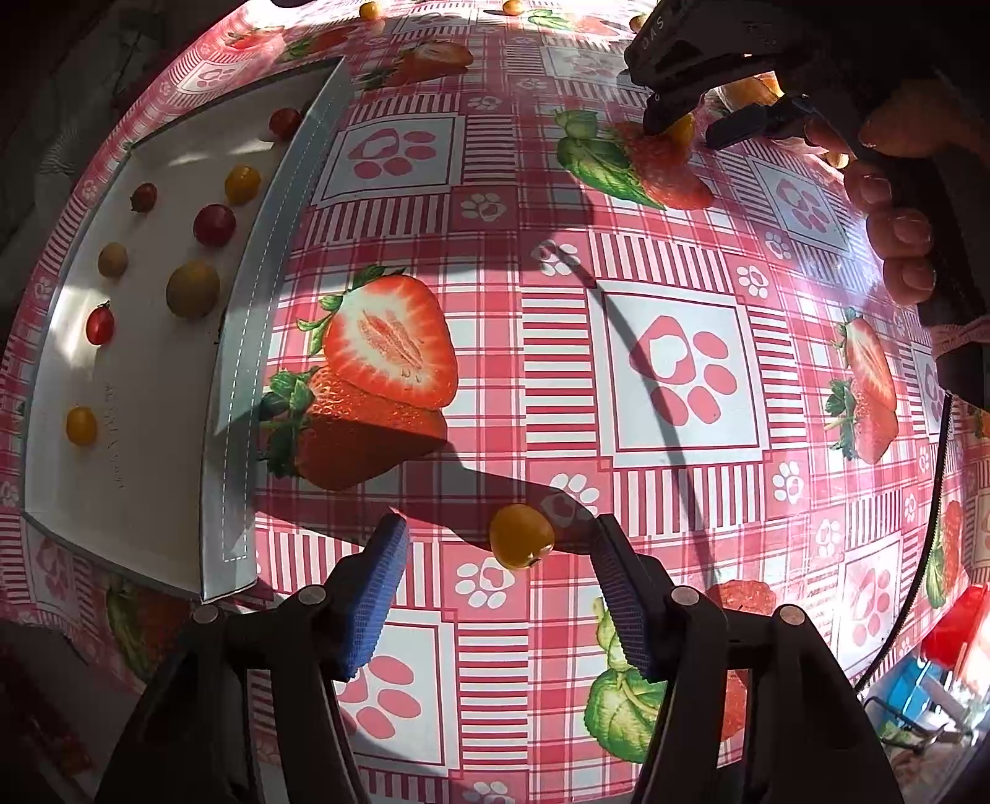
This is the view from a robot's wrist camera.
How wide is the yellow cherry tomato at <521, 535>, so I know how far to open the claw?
Around 2.0 centimeters, I'd say.
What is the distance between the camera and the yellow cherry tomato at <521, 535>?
Close to 11.2 centimeters.
